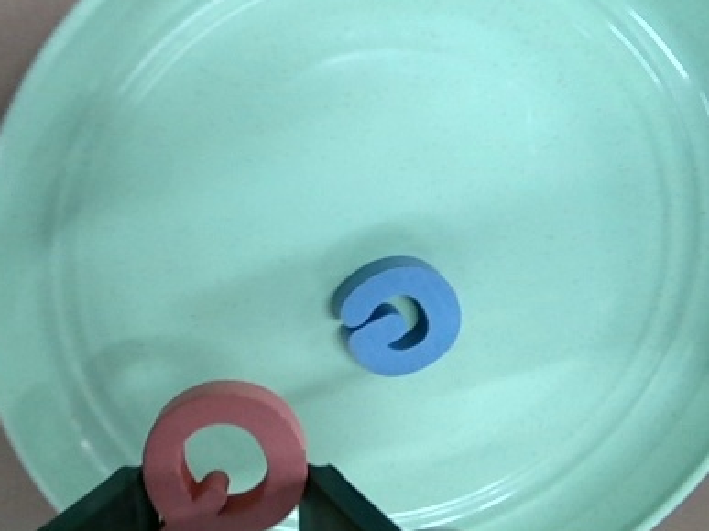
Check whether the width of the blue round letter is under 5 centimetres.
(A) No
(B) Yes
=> (B) Yes
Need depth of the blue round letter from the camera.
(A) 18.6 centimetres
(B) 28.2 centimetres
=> (A) 18.6 centimetres
